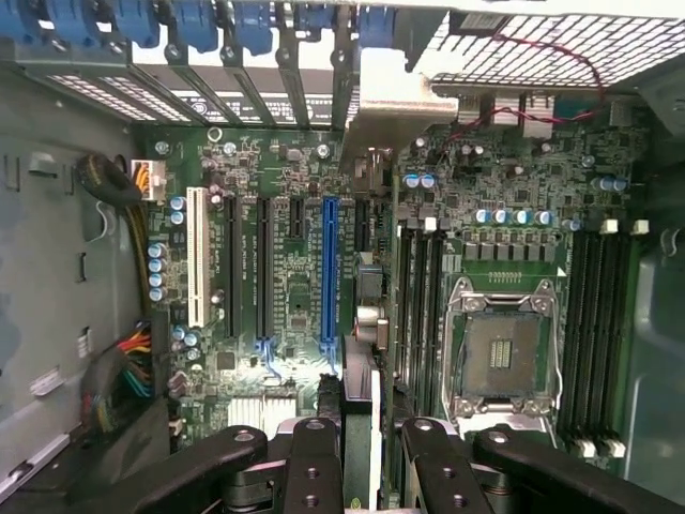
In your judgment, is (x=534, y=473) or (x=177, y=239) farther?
(x=177, y=239)

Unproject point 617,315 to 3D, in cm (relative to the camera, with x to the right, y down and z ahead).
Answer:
(18.2, 3.5, 27.6)

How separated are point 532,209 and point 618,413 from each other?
15.4 centimetres

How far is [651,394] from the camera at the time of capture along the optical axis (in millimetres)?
268

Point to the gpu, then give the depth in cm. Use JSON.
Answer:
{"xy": [373, 396], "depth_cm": 13.1}

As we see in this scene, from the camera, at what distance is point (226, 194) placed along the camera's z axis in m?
0.26

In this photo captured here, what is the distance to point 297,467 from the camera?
88 millimetres

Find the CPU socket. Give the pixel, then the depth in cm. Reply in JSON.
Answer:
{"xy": [504, 344], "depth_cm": 28.0}

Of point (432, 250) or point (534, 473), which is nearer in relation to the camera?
point (534, 473)

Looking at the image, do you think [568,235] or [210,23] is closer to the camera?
[210,23]

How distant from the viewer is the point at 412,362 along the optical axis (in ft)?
0.91

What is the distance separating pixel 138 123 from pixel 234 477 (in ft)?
0.75

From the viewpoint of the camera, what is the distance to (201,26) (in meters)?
0.14

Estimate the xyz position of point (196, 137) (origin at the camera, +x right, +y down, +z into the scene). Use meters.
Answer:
(-0.090, -0.077, 0.260)

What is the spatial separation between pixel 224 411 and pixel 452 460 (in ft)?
0.72

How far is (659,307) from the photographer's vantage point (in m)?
0.26

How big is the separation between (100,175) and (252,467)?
0.552 ft

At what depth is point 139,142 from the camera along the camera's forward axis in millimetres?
258

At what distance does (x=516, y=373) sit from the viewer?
281mm
